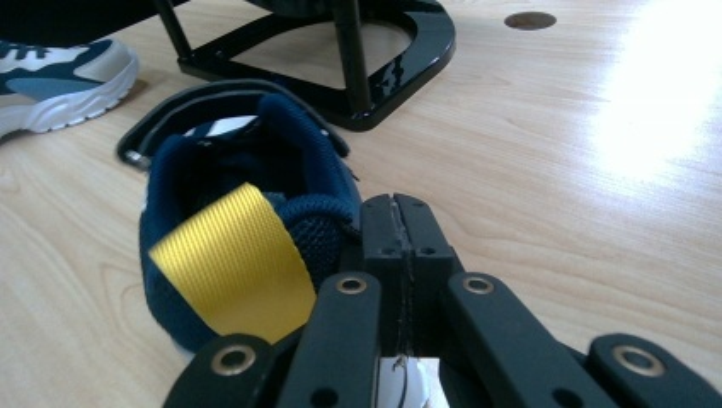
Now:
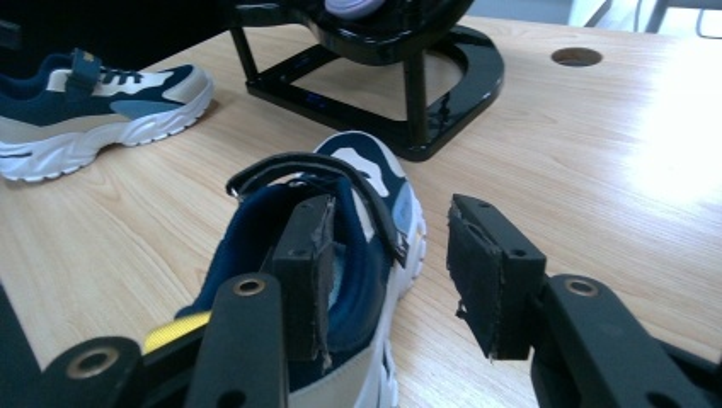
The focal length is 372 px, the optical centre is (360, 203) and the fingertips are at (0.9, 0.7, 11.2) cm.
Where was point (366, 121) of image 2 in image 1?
[306, 92]
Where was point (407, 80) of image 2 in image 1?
[340, 35]
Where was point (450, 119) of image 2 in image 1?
[396, 86]
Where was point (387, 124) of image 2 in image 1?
[328, 94]
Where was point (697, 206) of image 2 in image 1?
[661, 161]
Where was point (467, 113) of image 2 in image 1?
[414, 78]
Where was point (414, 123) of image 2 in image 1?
[353, 87]
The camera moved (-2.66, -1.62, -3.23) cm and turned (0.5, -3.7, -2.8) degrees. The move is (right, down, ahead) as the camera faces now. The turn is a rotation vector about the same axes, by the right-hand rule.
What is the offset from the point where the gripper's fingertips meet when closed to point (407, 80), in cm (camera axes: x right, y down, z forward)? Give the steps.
Same point in image 1: (340, 35)
Lens distortion: small
Corrected for the turn = (340, 35) rotated by (-0.5, 3.7, 2.8) degrees = (372, 39)
Parallax in y = 39 - 80 = -41 px
Pixels from centre = 39 - 203 = -164 px
Depth = (focal length * move down - pixels from centre * move ahead) / parallax = (372 * (-1.62) - (-164) * (-3.23)) / (-41) = (-602.64 - 529.72) / (-41) = -1132.36 / (-41) = 27.6 cm
Right of the camera = (x - centre x) * depth / focal length = (407 - 360) * 27.6 / 372 = 3.5 cm
Down from the camera = (y - centre y) * depth / focal length = (80 - 203) * 27.6 / 372 = -9.1 cm
From the fingertips = (right, down, depth) - fingertips = (3.5, -9.1, 27.6) - (0.9, 0.7, 11.2) = (2.6, -9.8, 16.4) cm
Between the fingers? no
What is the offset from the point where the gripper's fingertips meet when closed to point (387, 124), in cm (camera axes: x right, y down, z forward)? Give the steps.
Same point in image 1: (328, 94)
Lens distortion: small
Corrected for the turn = (328, 94) rotated by (-0.5, 3.7, 2.8) degrees = (357, 97)
Parallax in x = 357 - 387 = -30 px
Pixels from centre = 357 - 360 = -3 px
Depth = (focal length * move right - pixels from centre * move ahead) / parallax = (372 * (-2.66) - (-3) * (-3.23)) / (-30) = (-989.52 - 9.69) / (-30) = -999.21 / (-30) = 33.3 cm
Right of the camera = (x - centre x) * depth / focal length = (387 - 360) * 33.3 / 372 = 2.4 cm
Down from the camera = (y - centre y) * depth / focal length = (124 - 203) * 33.3 / 372 = -7.1 cm
From the fingertips = (right, down, depth) - fingertips = (2.4, -7.1, 33.3) - (0.9, 0.7, 11.2) = (1.5, -7.8, 22.1) cm
Between the fingers? no
